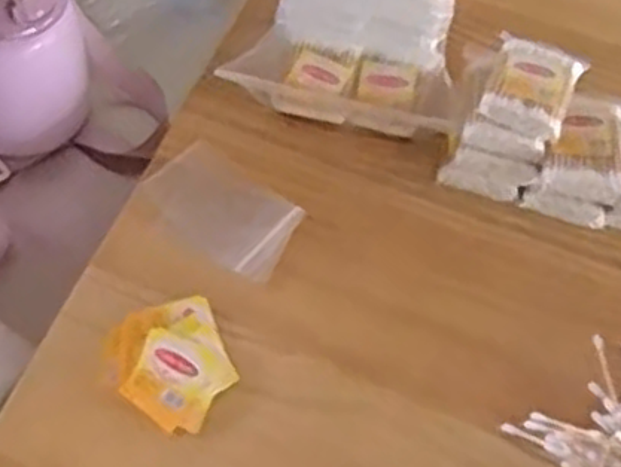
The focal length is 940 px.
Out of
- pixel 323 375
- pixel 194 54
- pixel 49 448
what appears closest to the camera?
pixel 49 448

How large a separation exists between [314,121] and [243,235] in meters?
0.116

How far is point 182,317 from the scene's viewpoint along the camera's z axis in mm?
599

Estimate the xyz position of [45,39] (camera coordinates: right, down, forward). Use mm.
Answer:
(-186, -136, 639)

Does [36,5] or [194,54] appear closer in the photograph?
[36,5]

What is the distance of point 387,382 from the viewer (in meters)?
0.612

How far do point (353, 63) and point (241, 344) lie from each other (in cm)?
21.5

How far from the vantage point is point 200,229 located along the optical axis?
2.092ft

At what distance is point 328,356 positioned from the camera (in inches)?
24.19

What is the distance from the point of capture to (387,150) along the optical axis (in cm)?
70.6

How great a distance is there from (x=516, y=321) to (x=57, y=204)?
35.8 centimetres

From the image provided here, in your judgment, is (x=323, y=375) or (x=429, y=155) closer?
(x=323, y=375)

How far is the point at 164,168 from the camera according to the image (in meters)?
0.660

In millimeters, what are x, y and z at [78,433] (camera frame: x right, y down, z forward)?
(-137, 118, 558)

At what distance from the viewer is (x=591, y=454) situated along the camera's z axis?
1.801 ft

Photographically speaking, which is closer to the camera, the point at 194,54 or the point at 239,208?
the point at 239,208

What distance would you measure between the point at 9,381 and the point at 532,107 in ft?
1.285

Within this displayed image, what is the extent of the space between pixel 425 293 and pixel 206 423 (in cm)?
17.2

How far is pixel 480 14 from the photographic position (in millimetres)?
797

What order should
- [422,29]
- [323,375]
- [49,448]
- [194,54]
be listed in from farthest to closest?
[194,54] > [422,29] > [323,375] > [49,448]

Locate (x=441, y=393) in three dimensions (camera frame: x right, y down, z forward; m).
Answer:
(0.080, 0.098, 0.613)

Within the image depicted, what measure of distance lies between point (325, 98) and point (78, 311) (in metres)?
0.238

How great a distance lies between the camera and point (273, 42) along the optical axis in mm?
666
